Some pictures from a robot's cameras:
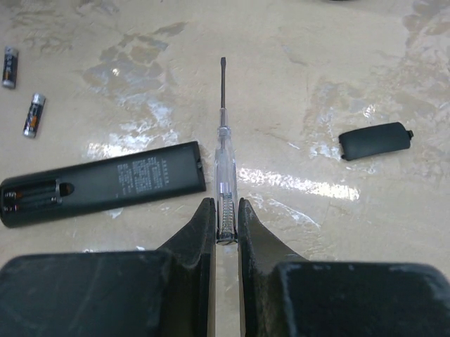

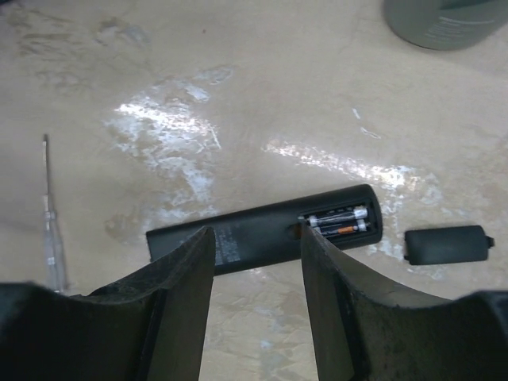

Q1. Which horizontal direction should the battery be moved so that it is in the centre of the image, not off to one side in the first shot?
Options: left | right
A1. right

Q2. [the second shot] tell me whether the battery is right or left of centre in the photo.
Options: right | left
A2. right

